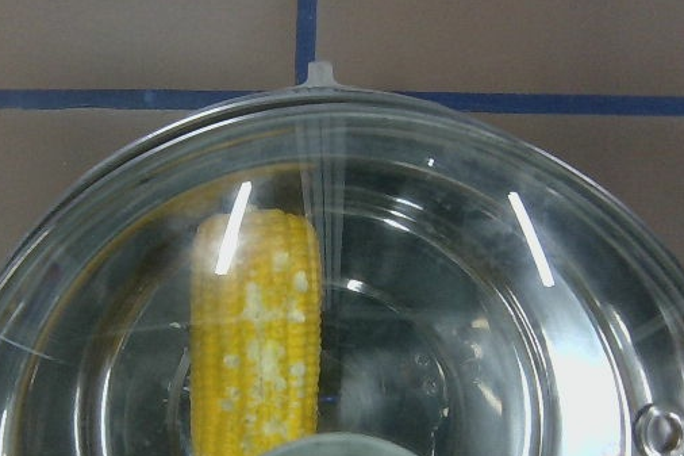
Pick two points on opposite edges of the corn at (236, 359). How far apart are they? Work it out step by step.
Physical size: about 4.8 cm
Endpoints: (191, 359), (318, 359)
Apparent size = 318 - 191 = 127 px
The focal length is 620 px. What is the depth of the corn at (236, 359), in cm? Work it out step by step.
Depth = focal length * physical size / apparent size = 620 * 4.8 / 127 = 23.4 cm
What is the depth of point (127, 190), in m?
0.191
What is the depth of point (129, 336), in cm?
22.3
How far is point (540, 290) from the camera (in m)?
0.215
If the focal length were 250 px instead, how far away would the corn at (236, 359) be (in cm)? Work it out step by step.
Depth = focal length * physical size / apparent size = 250 * 4.8 / 127 = 9.4 cm
